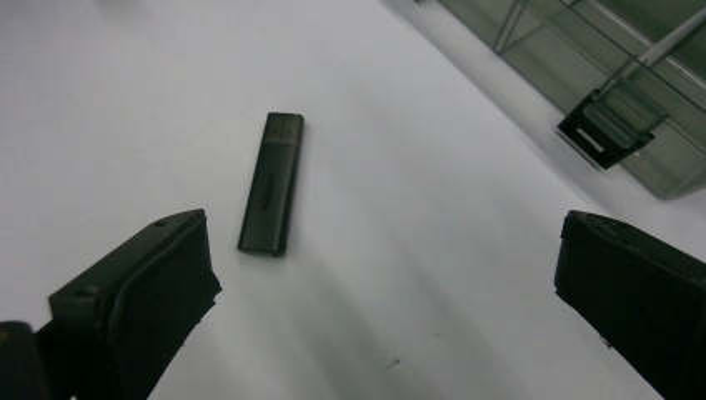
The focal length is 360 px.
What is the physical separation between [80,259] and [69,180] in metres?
0.04

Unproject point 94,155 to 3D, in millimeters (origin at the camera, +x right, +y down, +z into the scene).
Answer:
(-114, -19, 158)

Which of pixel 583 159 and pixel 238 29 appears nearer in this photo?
pixel 583 159

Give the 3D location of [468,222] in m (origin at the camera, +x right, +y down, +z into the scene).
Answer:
(0.047, 0.009, 0.146)

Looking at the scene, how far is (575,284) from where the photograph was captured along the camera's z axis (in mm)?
84

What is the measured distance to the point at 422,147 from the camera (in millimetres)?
158

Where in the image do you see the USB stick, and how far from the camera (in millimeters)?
[272, 182], 143 millimeters

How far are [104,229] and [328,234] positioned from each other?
9.2 centimetres

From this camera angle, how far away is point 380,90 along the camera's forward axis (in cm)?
16.8

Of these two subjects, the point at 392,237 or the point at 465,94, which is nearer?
the point at 392,237

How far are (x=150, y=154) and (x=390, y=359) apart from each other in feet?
0.43

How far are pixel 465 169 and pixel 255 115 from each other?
9.6 centimetres

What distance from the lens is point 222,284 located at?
0.14 metres

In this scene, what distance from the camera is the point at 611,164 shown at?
14.4cm

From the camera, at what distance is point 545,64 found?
5.95 inches

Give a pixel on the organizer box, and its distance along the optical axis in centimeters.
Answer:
(600, 75), 13.2 centimeters

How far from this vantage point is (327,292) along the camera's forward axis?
0.14m

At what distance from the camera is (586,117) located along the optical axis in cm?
13.9
